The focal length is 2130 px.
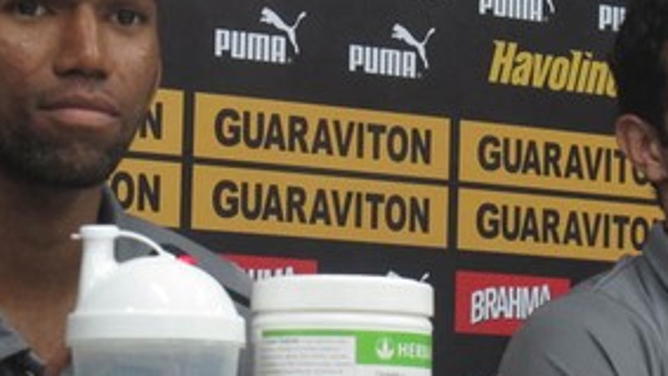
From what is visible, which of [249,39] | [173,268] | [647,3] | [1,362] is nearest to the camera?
[173,268]

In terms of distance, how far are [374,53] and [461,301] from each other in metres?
0.37

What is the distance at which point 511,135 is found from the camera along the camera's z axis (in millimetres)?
3091

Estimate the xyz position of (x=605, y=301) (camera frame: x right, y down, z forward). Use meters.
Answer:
(0.27, 0.11, 2.12)

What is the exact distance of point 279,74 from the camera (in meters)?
2.91

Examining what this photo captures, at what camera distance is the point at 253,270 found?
112 inches

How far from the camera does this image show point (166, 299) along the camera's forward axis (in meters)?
0.93

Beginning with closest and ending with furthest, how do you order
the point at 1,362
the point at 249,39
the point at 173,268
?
the point at 173,268, the point at 1,362, the point at 249,39

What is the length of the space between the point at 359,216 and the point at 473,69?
29 centimetres

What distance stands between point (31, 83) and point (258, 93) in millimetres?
1269

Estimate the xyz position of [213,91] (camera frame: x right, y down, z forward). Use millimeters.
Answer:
(-161, -129, 2861)

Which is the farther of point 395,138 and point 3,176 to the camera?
point 395,138

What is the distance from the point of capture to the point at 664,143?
7.50ft

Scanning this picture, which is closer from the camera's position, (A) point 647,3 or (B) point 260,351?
(B) point 260,351

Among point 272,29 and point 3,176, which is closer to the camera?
point 3,176

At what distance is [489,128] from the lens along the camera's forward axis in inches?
121

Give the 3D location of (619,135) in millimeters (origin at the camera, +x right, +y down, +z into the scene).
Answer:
(314, -57, 2339)

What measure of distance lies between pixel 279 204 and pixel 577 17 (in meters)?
0.59

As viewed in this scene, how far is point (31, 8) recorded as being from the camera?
5.48ft

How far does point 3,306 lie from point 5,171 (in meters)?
0.11

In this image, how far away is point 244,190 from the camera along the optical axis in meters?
2.87

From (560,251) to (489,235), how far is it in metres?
0.13

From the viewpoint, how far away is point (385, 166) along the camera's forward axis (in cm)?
298
